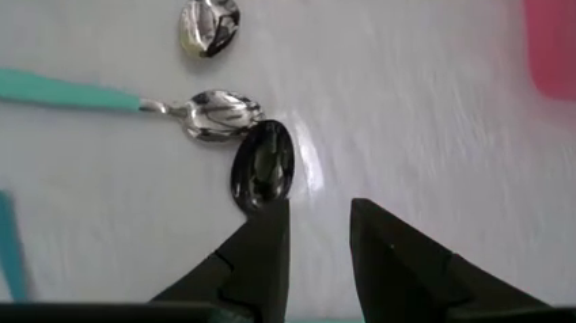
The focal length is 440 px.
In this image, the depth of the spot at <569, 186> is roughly 36 cm.
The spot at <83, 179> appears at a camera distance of 29 cm.
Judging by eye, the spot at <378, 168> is 33 cm from the camera.
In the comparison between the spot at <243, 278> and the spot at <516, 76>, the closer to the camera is the spot at <243, 278>.
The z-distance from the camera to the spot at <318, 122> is 33 cm.
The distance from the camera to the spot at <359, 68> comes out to 34 cm.
